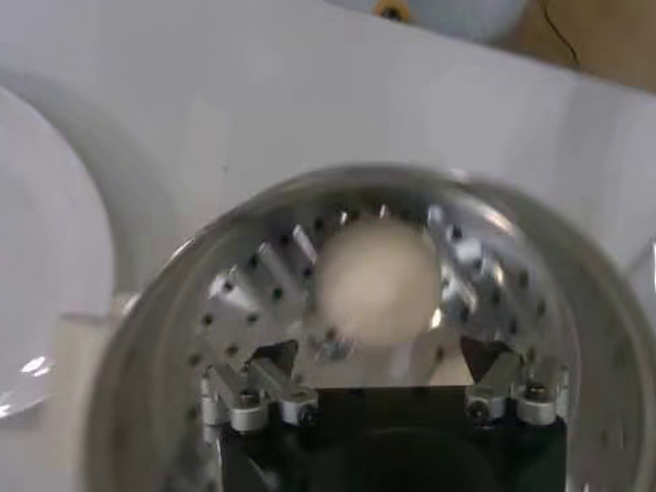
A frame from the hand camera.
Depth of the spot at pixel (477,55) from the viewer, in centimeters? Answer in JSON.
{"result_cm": 38.9}

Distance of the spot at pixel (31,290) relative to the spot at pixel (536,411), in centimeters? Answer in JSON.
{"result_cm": 44.2}

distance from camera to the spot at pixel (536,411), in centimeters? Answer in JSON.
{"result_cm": 13.8}

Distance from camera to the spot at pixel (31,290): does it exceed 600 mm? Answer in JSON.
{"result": false}

